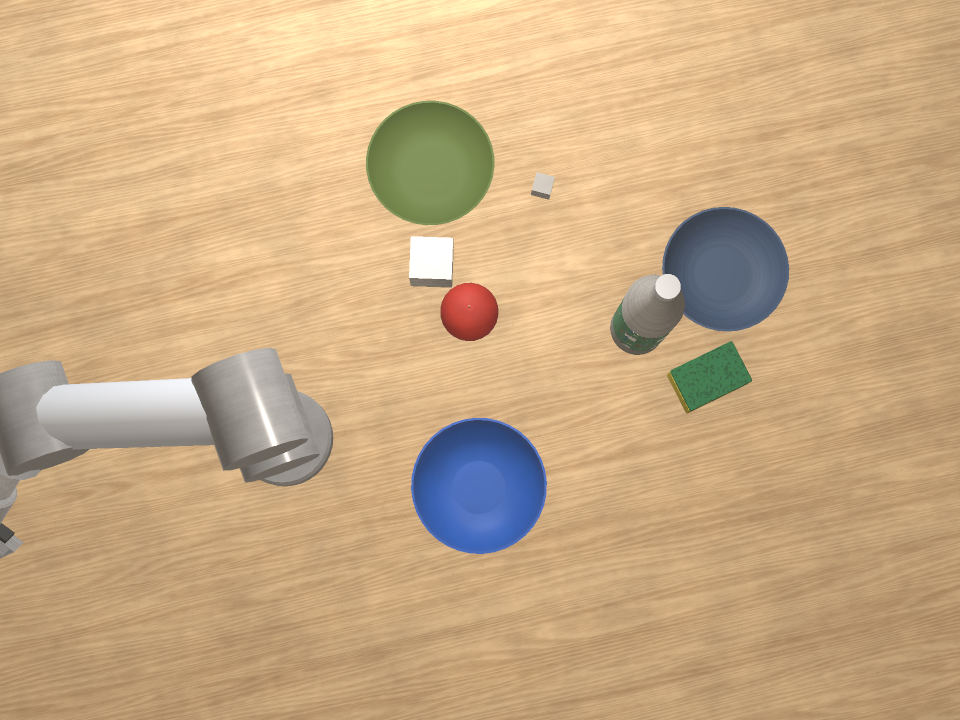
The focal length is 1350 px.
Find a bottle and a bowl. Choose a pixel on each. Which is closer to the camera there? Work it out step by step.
Bottle: at (647, 313), depth ≈ 167.0 cm
Bowl: at (727, 268), depth ≈ 189.9 cm
Depths: 167.0 < 189.9
Answer: bottle
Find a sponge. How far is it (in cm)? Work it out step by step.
Position in the image: (709, 377)
Opposite edges: (676, 393), (741, 361)
Size in the image = √((741 − 676)² + (393 − 361)²) = 72 px
True size ≈ 10.1 cm
Distance = focal length × true size / size in the image = 1350 × 10.1 / 72 = 189.4 cm
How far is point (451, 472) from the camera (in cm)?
185.6
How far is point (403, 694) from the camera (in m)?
1.819
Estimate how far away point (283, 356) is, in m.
1.882
